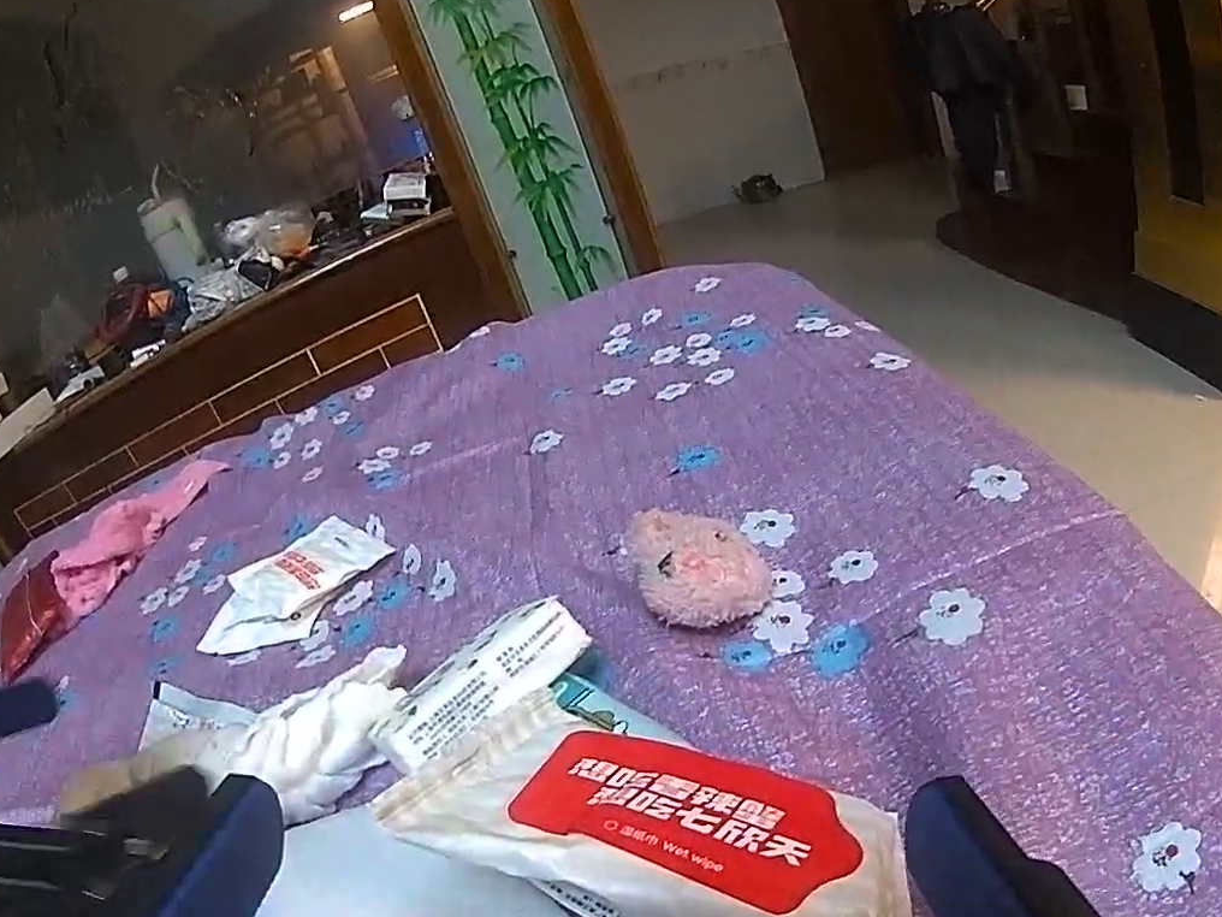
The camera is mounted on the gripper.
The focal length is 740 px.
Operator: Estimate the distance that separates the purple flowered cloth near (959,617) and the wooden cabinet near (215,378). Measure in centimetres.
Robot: 118.9 centimetres
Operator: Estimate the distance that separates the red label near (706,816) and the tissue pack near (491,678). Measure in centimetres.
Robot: 9.1 centimetres
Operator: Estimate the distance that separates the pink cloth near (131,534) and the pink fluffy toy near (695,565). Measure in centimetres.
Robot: 49.0 centimetres
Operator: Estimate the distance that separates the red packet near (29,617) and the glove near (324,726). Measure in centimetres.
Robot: 41.2 centimetres
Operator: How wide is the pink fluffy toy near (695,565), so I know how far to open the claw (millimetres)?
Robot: About 51 millimetres.
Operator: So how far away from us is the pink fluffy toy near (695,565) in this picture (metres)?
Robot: The pink fluffy toy near (695,565) sits about 0.245 metres away.
